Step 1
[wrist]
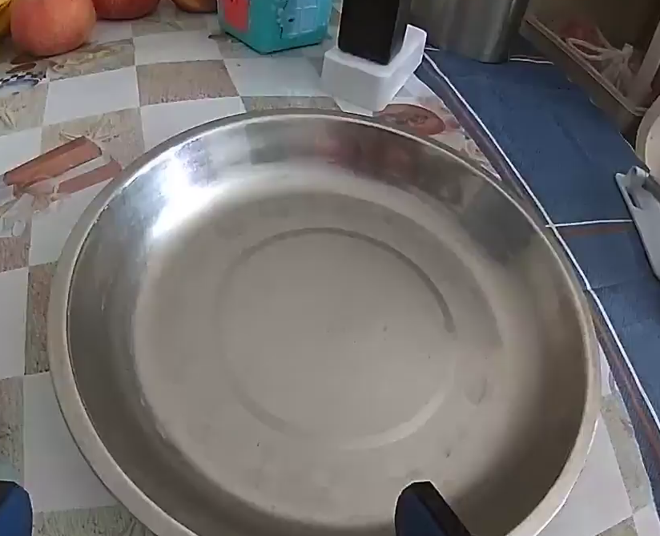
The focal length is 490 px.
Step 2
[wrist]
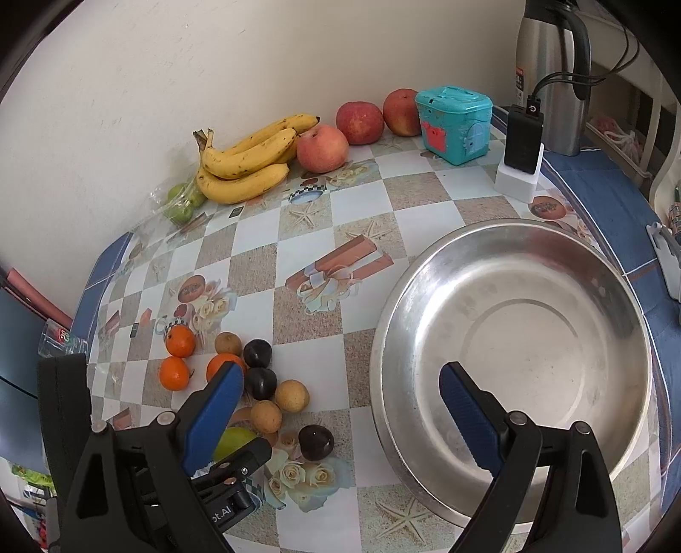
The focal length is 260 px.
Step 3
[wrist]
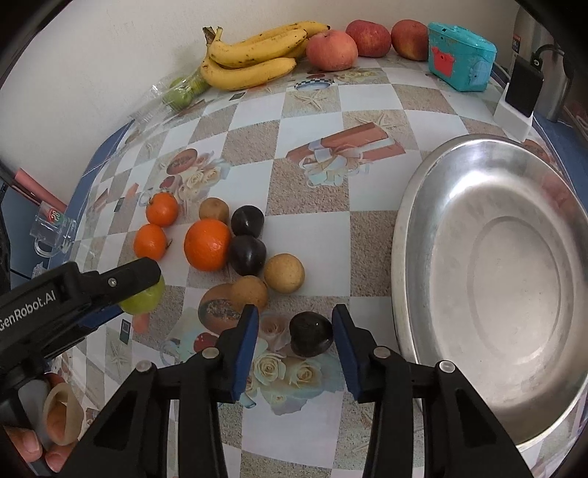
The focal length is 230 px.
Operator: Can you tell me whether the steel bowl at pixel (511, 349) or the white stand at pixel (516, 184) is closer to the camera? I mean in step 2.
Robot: The steel bowl.
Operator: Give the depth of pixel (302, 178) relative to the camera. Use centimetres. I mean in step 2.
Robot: Approx. 35.8 centimetres.
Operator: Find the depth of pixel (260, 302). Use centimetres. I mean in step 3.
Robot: Approx. 13.7 centimetres.
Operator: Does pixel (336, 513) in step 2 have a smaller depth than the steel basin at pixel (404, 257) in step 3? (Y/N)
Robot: N.
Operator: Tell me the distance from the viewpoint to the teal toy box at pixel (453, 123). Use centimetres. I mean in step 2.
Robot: Approx. 23.2 centimetres.
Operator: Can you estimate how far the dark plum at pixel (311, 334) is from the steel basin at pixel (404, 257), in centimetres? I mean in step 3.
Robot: Approx. 6.6 centimetres.
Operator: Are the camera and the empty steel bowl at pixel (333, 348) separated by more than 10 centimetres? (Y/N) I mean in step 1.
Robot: Y.
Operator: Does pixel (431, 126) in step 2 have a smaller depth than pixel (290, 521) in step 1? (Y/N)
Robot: N.
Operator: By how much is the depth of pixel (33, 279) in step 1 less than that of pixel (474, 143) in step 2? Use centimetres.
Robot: 4.3 centimetres.
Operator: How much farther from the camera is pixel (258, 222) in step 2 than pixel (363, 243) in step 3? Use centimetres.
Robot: 17.3 centimetres.
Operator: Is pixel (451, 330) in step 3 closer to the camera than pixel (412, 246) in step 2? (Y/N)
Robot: Y.
